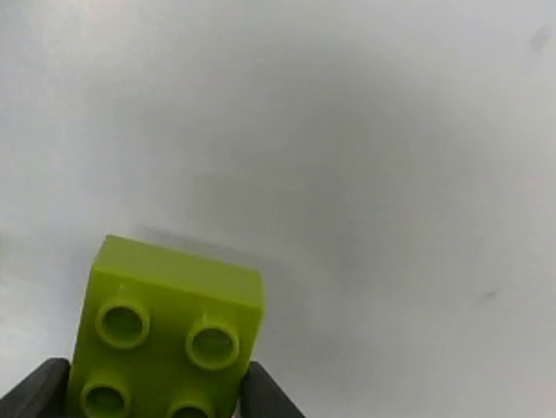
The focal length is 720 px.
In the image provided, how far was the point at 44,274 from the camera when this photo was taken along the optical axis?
171 mm

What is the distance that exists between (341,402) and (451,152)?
0.070 m

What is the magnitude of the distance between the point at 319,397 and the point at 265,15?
0.097 m

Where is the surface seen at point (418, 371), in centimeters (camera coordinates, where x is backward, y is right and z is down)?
(-19.3, 3.7, 4.3)

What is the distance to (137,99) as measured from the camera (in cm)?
16.7

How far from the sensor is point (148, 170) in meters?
0.171

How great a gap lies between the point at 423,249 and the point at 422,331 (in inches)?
0.87

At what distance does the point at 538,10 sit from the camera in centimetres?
17.9

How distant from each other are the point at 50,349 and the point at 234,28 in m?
0.090

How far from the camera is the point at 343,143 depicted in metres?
0.177

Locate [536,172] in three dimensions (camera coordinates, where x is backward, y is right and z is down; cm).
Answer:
(-18.7, 6.3, -0.8)

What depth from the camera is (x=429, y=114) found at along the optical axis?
0.588 feet

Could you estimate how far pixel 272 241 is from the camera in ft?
0.588

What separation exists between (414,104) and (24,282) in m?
0.103

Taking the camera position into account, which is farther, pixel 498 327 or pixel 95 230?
pixel 498 327

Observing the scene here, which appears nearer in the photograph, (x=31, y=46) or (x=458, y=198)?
(x=31, y=46)

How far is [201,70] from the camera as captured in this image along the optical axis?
0.552ft

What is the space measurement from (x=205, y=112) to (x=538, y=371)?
11.3 centimetres

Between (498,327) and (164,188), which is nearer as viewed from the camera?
(164,188)

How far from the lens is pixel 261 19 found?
6.63 inches

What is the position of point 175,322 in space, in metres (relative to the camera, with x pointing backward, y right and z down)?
(-0.125, -0.018, 0.020)
